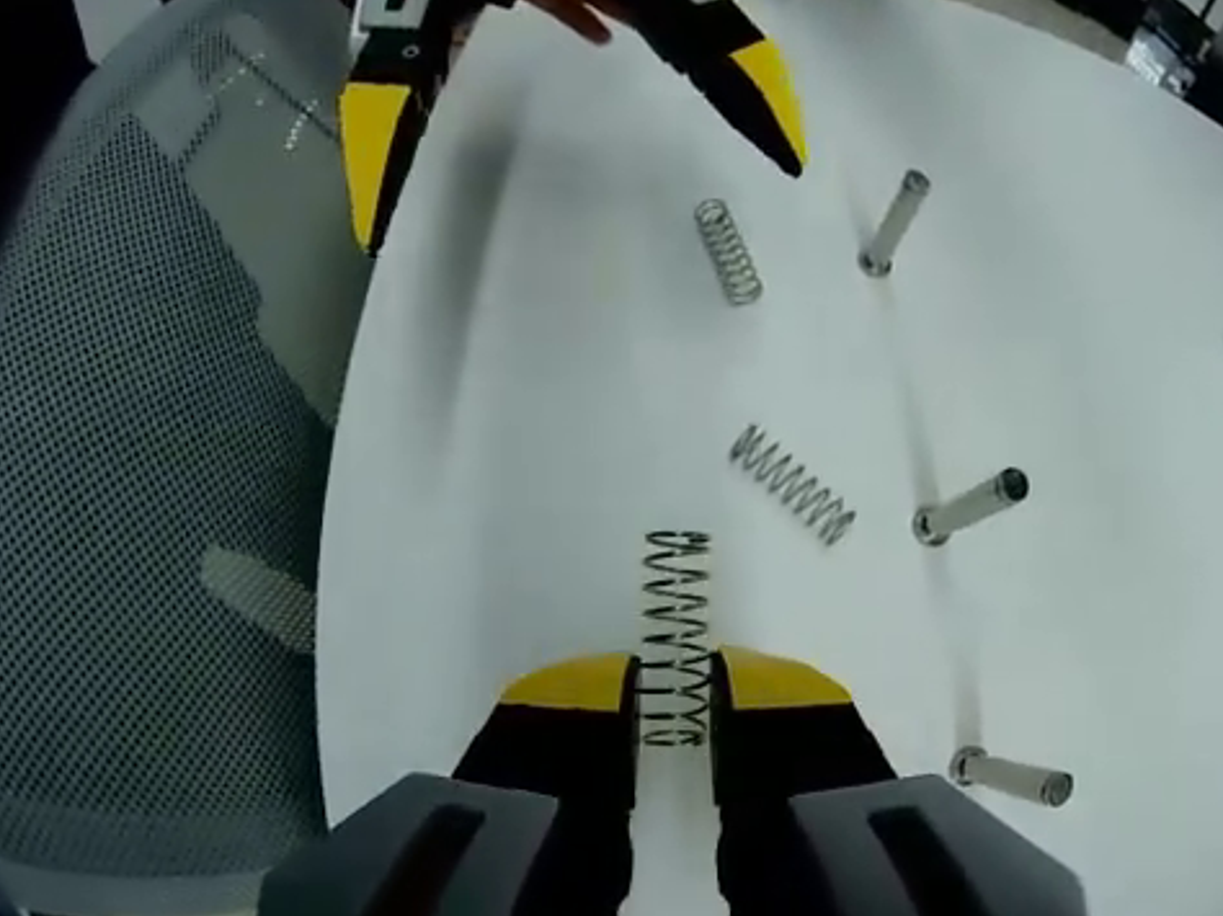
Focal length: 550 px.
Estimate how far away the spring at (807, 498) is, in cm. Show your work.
Physical span ≈ 5.3 cm
Edge pixels: (740, 437), (845, 533)
Span in pixels = sqrt((845 - 740)^2 + (533 - 437)^2) = 142 px
Depth = focal length * physical span / span in pixels = 550 * 5.3 / 142 = 20.5 cm
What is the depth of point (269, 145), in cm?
19.0
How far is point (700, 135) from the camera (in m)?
0.275
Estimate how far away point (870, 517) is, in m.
0.190
